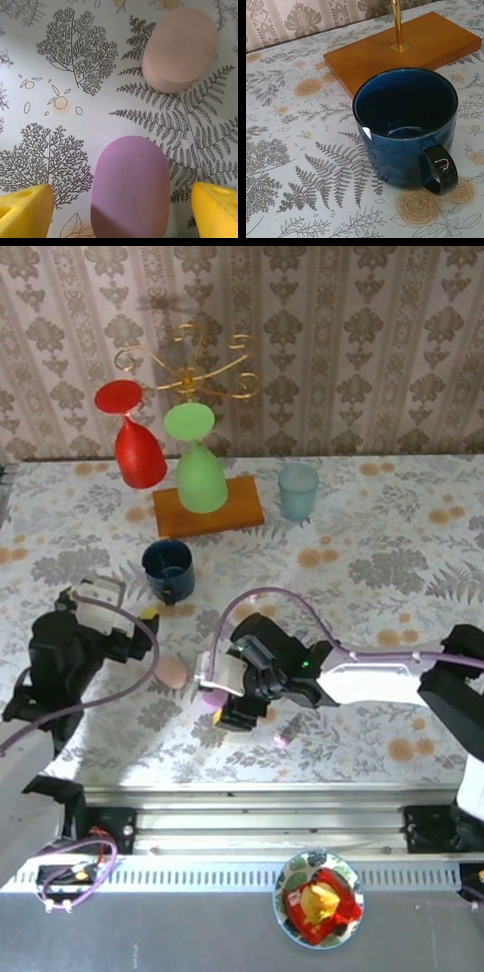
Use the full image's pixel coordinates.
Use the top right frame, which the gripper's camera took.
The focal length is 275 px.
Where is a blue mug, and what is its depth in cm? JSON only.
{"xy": [405, 122], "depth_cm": 30.5}
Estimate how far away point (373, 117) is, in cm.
27.3
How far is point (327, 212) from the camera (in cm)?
26.4
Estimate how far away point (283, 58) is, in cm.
47.6
